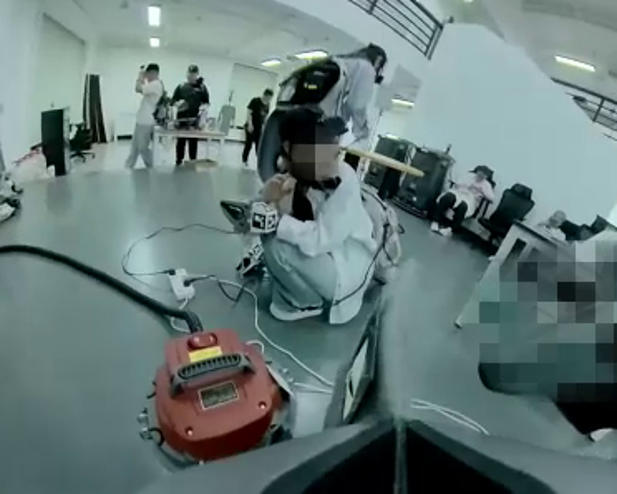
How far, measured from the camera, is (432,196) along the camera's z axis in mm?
3621

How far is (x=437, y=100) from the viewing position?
3943 mm

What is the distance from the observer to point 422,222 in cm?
349.5

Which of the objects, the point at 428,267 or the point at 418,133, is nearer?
the point at 428,267

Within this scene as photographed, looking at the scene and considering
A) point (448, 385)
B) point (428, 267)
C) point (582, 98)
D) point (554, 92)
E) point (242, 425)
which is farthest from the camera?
point (582, 98)

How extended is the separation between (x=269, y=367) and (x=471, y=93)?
4.96 metres

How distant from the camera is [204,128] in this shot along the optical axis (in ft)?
12.67

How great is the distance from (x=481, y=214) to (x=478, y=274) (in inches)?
58.62

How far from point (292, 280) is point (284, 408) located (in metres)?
0.61

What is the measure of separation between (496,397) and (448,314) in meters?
0.68

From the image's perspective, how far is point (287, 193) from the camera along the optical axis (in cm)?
98.3

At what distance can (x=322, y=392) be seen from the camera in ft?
2.78

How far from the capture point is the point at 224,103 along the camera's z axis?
667.8cm

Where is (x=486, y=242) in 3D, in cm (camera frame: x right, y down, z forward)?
(268.7, -17.7, 323.4)

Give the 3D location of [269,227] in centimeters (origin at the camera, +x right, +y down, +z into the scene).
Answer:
(-13.5, -6.6, 91.9)

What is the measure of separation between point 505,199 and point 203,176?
4.18 meters

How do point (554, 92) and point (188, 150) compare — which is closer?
point (554, 92)

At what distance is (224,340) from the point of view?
0.50 meters

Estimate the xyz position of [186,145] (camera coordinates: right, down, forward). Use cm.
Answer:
(-210.3, -173.4, 436.0)

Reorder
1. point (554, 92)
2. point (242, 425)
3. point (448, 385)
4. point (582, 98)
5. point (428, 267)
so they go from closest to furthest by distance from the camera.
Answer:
point (242, 425)
point (448, 385)
point (428, 267)
point (554, 92)
point (582, 98)

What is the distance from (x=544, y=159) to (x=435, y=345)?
3710 millimetres

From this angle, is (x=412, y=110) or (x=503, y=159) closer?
(x=503, y=159)

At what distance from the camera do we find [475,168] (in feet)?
11.36
